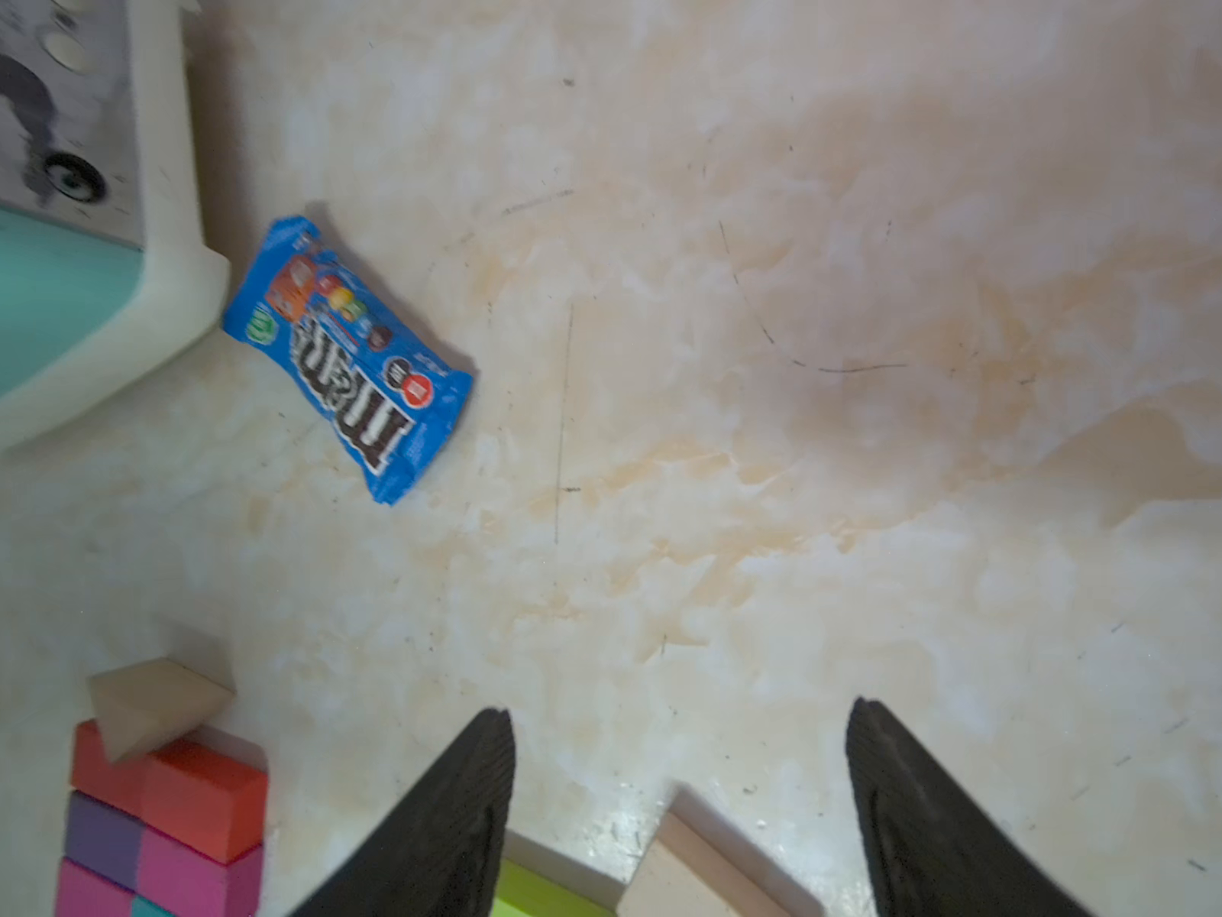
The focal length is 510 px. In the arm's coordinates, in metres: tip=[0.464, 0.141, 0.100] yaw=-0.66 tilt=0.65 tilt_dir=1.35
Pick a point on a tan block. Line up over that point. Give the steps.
Tan block: at (701, 873)
Where the gripper would land: (758, 630)
Error right in the picture: about -0.020 m
Error up in the picture: about -0.072 m
Picture right, in the arm's axes = (cos(yaw), sin(yaw)) = (cos(-0.66), sin(-0.66)) = (0.790, -0.613)
Picture up, in the arm's axes = (-sin(yaw), cos(yaw)) = (0.613, 0.790)
Move = error right * picture right + error up * picture up = -0.020 * (0.790, -0.613) + (-0.072) * (0.613, 0.790) = (-0.060, -0.045) m
Target = tip + move = (0.464, 0.141) + (-0.060, -0.045) = (0.404, 0.096) m
Length of the move = sqrt((-0.060)^2 + (-0.045)^2) = 0.075 m
Lined up before moving (within 0.02 m)? 0.075 >= 0.02, so no
